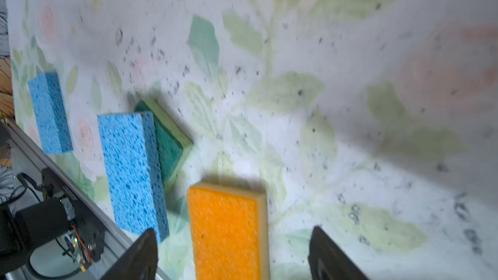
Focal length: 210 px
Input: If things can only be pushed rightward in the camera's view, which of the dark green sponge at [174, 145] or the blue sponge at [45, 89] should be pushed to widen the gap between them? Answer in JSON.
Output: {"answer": "the dark green sponge"}
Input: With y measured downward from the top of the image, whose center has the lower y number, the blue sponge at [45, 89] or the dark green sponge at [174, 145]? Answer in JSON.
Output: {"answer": "the blue sponge"}
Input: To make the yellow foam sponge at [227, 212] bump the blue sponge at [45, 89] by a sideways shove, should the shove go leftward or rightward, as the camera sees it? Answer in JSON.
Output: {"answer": "leftward"}
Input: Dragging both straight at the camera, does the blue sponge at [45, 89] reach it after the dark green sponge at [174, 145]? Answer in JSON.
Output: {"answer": "yes"}
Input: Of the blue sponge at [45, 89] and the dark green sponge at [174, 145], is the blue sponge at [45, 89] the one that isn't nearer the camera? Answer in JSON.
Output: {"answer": "yes"}
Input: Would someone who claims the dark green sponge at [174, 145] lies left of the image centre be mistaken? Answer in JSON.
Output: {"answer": "no"}
